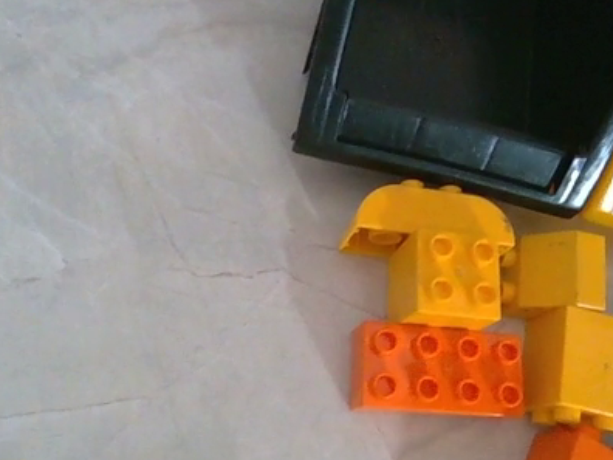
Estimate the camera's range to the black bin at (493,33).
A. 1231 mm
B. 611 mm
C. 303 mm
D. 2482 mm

C

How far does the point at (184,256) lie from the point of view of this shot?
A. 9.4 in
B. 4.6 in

A

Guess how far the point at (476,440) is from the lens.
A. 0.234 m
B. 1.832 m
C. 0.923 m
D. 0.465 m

A

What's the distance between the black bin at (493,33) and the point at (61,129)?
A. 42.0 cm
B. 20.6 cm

B

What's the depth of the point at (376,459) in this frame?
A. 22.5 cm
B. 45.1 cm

A

